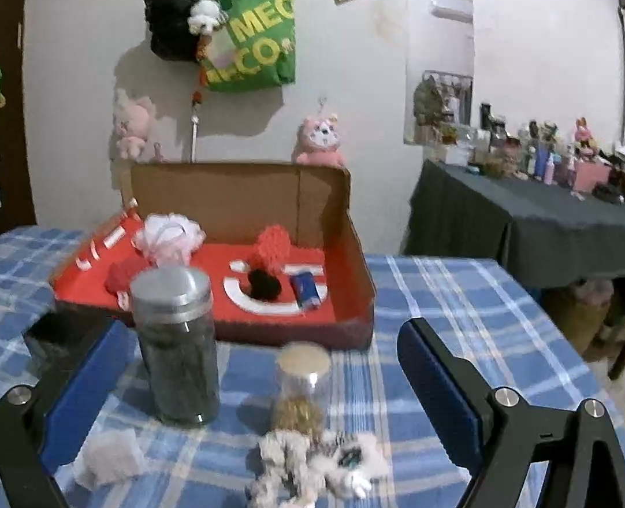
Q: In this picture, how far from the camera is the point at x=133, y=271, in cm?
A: Around 41.9 centimetres.
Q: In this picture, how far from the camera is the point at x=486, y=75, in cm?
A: Around 122.4 centimetres.
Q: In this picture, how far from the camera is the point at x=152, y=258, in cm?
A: Around 46.9 centimetres.
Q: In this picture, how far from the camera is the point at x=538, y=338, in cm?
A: Around 36.8 centimetres.
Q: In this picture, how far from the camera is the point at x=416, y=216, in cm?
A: Around 140.5 centimetres.
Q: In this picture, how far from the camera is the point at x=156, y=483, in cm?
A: Around 20.1 centimetres.
